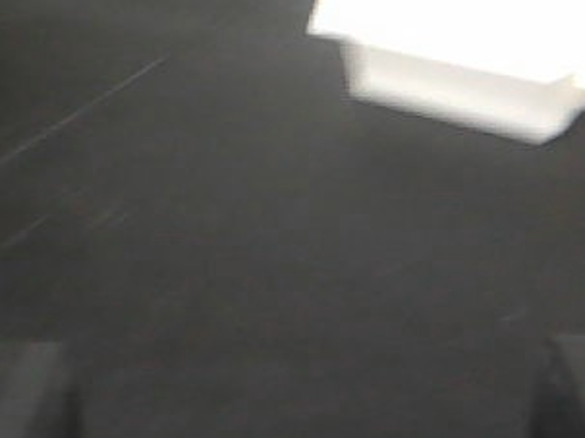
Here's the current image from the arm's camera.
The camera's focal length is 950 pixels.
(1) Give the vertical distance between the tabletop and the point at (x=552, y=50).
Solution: About 6.7 cm
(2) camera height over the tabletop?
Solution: About 29.2 cm
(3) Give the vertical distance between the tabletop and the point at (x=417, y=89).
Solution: About 1.6 cm
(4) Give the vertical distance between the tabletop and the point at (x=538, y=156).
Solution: About 0.0 cm
